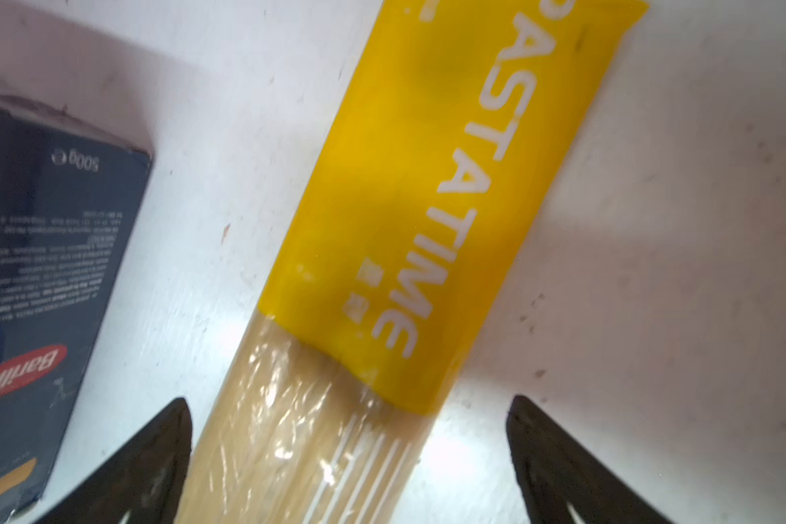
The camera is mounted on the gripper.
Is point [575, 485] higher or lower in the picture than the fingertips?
In the picture, point [575, 485] appears lower than the fingertips.

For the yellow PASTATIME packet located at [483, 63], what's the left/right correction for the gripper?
Around 0.049 m right.

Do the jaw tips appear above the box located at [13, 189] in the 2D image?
No.

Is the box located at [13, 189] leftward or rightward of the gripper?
I'd say left.

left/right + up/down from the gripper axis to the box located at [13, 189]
Shift 0.117 m left and 0.044 m up.

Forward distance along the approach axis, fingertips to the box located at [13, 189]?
About 0.052 m.

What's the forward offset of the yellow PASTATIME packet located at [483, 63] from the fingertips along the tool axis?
Estimated 0.062 m.

